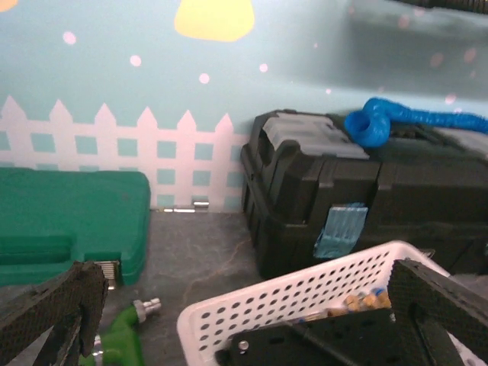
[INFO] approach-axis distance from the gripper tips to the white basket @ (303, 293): 174 millimetres.
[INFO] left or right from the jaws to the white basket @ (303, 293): Right.
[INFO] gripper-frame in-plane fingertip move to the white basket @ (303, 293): Right: 58 millimetres / down: 176 millimetres.
